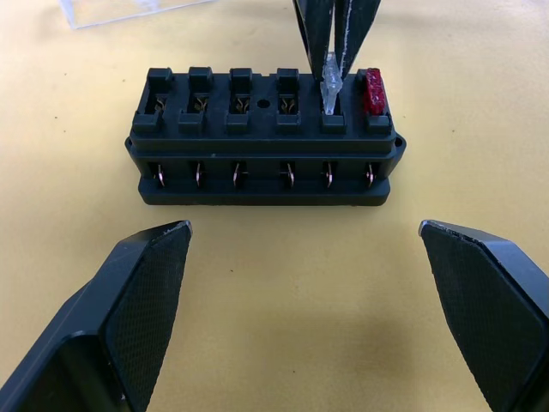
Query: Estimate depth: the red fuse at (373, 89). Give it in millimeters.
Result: ~122 mm.
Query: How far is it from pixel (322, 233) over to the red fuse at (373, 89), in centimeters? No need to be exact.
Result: ~6 cm.
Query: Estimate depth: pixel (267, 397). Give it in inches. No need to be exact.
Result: ~4 in.
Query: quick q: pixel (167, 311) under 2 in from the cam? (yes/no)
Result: No.
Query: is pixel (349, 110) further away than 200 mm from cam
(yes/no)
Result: No.
